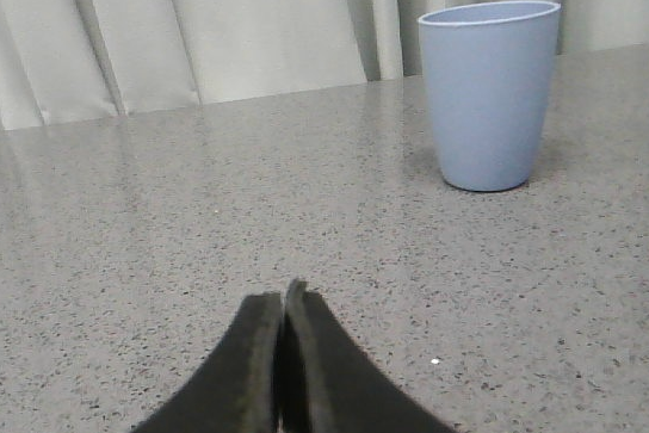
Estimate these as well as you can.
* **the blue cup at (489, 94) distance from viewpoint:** 32.9 cm.
